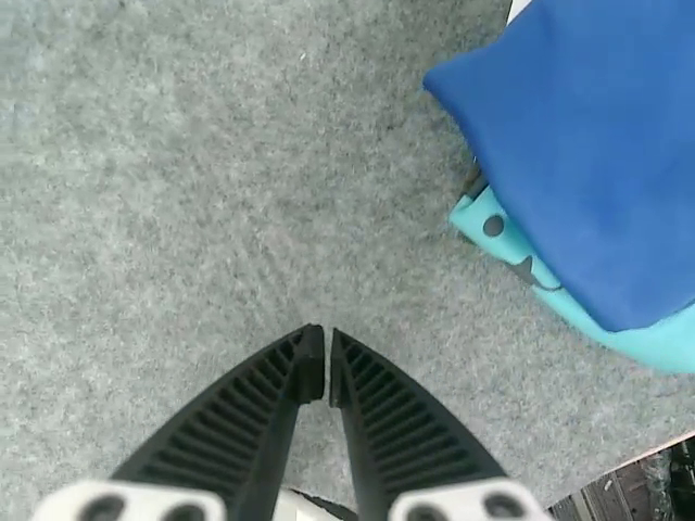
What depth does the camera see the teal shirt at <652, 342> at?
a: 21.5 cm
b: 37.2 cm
a: 21.5 cm
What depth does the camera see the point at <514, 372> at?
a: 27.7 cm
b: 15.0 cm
a: 27.7 cm
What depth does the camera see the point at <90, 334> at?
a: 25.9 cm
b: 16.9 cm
a: 25.9 cm
